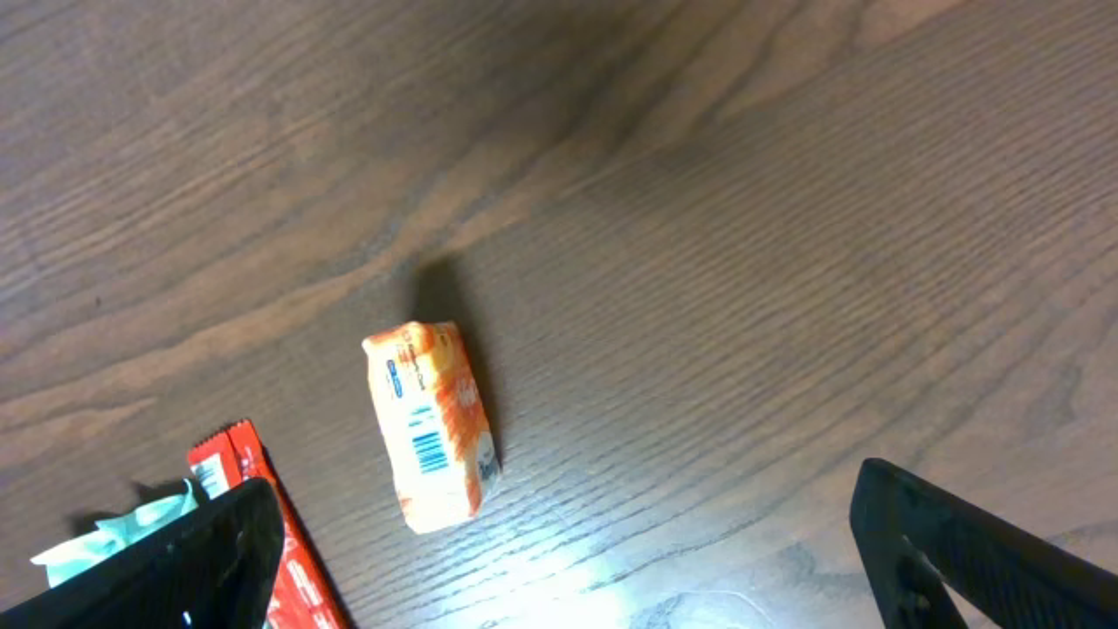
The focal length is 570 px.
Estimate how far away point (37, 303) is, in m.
0.275
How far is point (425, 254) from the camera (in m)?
0.259
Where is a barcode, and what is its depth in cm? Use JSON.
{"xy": [207, 470], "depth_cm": 26.3}
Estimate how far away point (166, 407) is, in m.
0.268
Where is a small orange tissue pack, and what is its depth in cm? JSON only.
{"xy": [432, 420], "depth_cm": 20.4}
